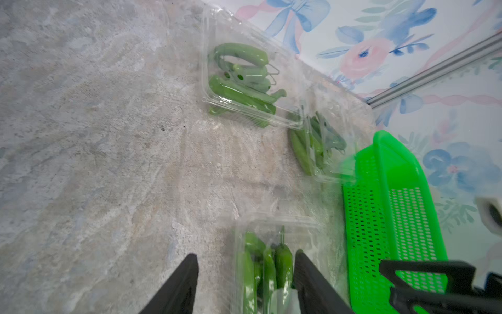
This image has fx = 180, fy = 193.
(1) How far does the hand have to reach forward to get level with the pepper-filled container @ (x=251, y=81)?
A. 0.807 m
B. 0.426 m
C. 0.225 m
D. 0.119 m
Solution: C.
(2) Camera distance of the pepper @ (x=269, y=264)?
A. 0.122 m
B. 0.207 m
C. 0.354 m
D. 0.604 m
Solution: B.
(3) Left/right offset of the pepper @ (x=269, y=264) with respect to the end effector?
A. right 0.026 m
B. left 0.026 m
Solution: A.
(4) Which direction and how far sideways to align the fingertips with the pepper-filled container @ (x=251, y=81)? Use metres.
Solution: Right 0.007 m
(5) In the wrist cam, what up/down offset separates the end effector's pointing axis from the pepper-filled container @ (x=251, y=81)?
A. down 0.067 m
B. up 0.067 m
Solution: B.
